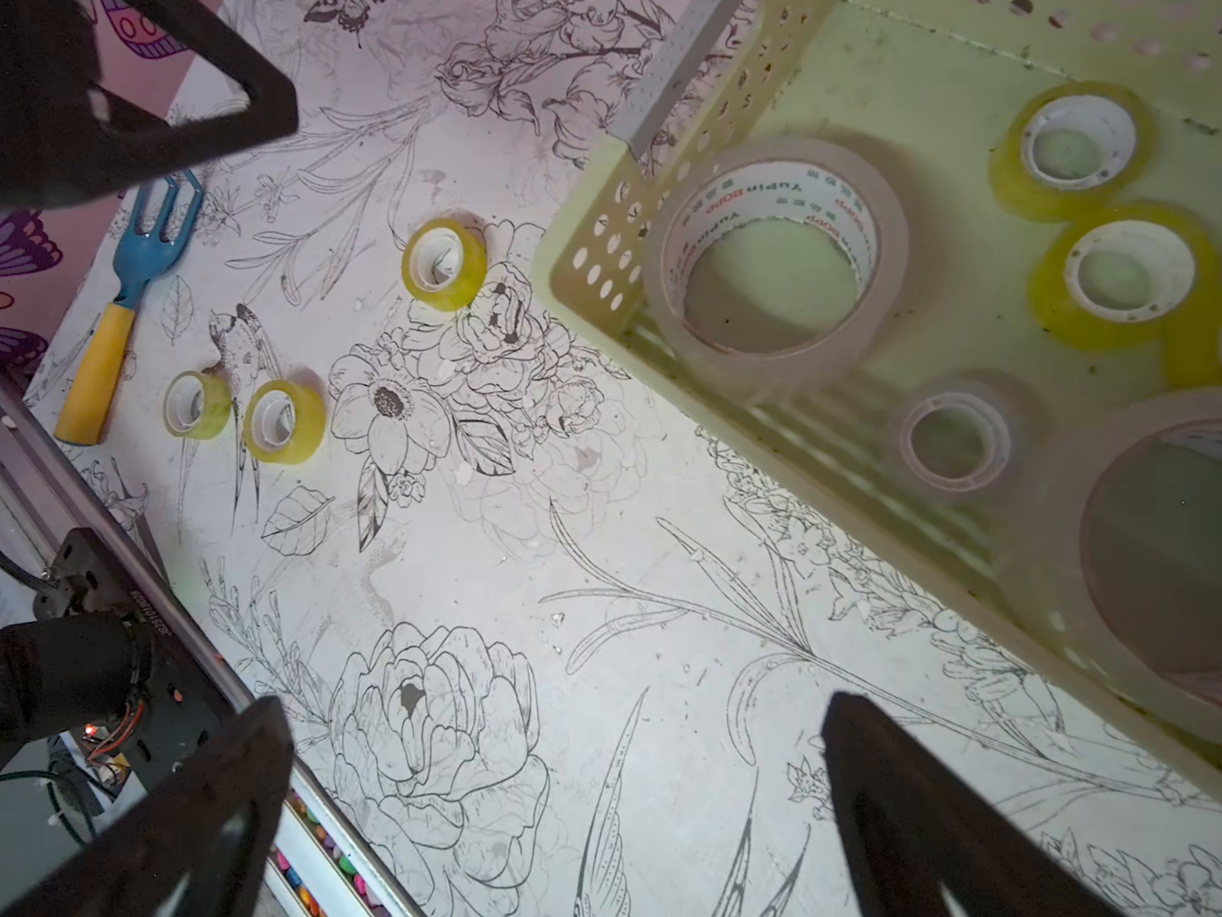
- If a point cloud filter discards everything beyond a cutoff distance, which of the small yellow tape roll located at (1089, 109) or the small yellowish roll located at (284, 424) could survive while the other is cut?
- the small yellow tape roll
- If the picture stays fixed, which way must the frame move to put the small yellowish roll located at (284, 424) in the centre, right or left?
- left
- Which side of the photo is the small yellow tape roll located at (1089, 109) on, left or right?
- right
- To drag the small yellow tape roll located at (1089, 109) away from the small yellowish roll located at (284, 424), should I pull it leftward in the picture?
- no
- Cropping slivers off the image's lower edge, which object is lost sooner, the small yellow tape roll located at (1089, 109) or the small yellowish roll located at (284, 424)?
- the small yellowish roll
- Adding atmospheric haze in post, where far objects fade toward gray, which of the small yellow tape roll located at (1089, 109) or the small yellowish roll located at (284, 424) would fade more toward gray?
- the small yellowish roll
